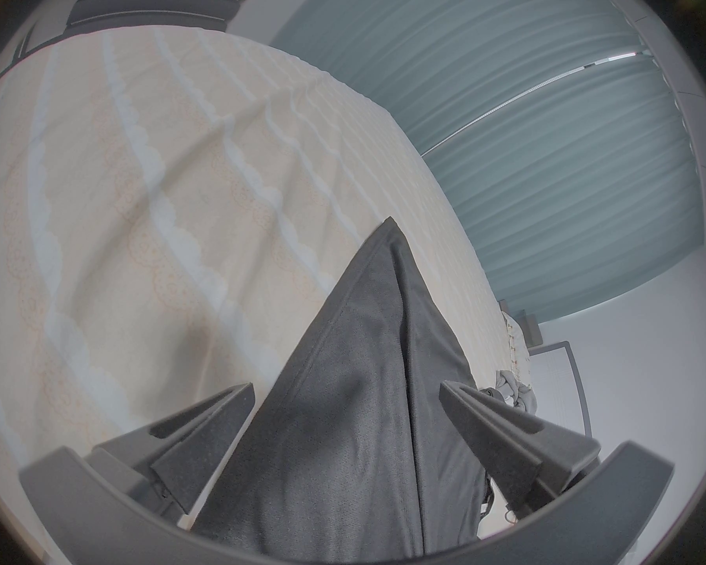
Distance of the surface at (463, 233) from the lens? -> 0.940 metres
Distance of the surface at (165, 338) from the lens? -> 0.072 metres
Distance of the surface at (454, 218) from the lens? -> 0.912 metres
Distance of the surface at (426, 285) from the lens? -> 0.306 metres
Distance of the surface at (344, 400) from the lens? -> 0.124 metres
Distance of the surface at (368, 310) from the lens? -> 0.172 metres
